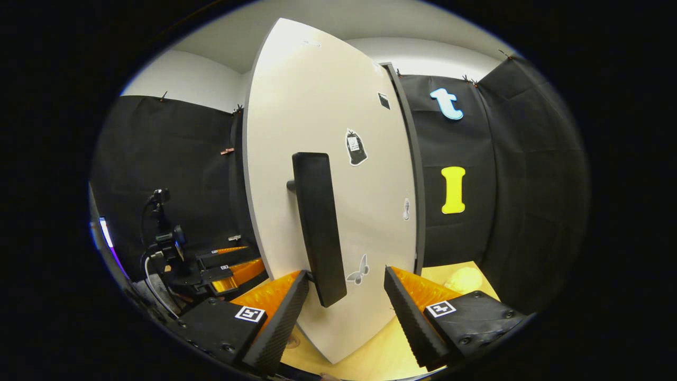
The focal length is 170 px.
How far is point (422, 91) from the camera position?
0.772m

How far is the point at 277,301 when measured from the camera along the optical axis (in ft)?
0.281

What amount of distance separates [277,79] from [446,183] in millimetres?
936

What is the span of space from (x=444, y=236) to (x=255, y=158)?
3.355 feet

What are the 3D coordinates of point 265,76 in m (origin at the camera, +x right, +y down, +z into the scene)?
(-0.069, -0.125, 0.110)

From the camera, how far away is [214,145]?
3.049 ft

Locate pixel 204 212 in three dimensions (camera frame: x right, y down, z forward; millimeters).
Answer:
(-867, 133, 831)

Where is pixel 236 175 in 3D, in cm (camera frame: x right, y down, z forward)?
(-72.7, -15.3, 103.6)

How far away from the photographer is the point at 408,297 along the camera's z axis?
8.4cm

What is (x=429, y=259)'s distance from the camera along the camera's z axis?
85.7 cm

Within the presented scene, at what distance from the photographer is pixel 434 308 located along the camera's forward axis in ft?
0.202

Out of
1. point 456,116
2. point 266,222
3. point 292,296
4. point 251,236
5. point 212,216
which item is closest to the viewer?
point 292,296

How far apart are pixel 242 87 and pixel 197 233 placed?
1.516 metres

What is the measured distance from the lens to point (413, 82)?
77.8 cm

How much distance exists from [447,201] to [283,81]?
956 millimetres

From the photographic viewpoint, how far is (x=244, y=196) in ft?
3.356

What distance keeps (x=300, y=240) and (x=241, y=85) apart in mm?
1859

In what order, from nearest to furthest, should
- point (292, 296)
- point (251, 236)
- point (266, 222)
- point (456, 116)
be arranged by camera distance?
point (292, 296), point (266, 222), point (456, 116), point (251, 236)

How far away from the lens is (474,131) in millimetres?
716

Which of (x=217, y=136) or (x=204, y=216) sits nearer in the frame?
(x=204, y=216)

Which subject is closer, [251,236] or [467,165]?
[467,165]

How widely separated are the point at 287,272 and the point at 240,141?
1250 millimetres
